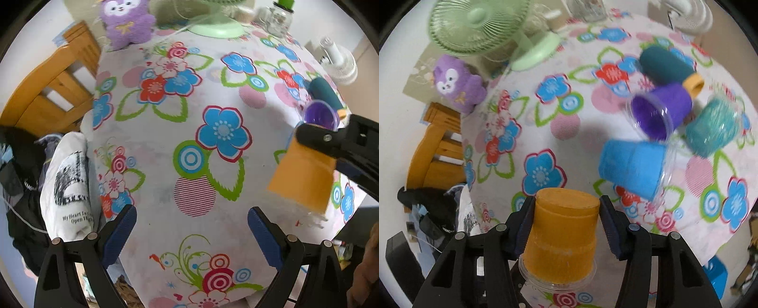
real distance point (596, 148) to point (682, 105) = 5.5 in
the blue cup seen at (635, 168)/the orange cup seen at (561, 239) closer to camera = the orange cup
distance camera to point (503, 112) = 12.6 in
